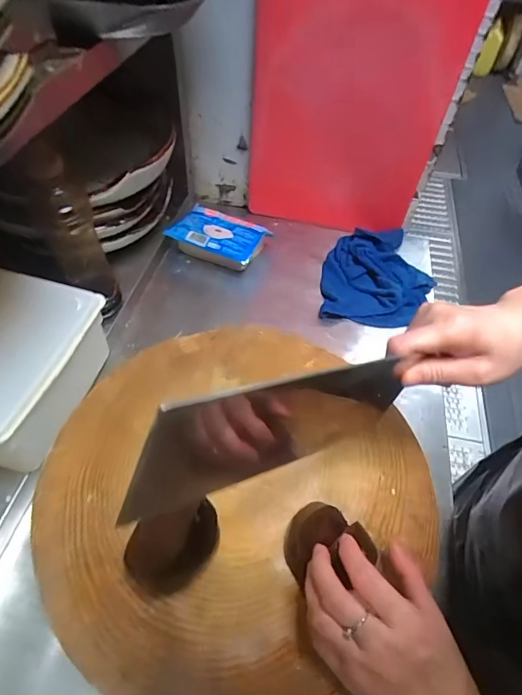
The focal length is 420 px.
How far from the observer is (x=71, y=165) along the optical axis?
623 mm

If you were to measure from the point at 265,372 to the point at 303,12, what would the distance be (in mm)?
527

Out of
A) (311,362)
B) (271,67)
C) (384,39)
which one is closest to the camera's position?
(311,362)

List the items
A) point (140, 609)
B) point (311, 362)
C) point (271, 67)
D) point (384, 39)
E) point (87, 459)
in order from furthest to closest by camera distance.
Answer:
1. point (271, 67)
2. point (384, 39)
3. point (311, 362)
4. point (87, 459)
5. point (140, 609)

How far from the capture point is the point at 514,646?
0.342 m

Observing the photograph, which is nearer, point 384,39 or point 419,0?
point 419,0

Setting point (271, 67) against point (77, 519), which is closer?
point (77, 519)

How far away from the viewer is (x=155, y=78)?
70.8cm

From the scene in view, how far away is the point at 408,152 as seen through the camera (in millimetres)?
1035

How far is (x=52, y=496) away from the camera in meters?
0.374

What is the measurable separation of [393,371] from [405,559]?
160 mm

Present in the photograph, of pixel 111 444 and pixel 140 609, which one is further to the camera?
pixel 111 444

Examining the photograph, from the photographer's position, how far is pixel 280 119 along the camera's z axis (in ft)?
3.090

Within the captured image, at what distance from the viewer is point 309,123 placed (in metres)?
0.943

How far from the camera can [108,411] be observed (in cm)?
43.4

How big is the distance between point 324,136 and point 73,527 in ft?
3.142

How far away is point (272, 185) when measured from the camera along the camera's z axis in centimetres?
120.4

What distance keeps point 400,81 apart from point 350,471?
2.377ft

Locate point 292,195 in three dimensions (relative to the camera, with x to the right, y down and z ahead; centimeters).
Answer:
(9.2, -44.9, 124.6)

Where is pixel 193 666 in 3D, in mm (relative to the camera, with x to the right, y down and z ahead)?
(-50, 235, 310)

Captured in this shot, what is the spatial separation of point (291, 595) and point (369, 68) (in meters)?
0.803

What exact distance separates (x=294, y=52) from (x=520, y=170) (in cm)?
206.4

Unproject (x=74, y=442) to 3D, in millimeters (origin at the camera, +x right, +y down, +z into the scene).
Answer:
(-179, 91, 406)
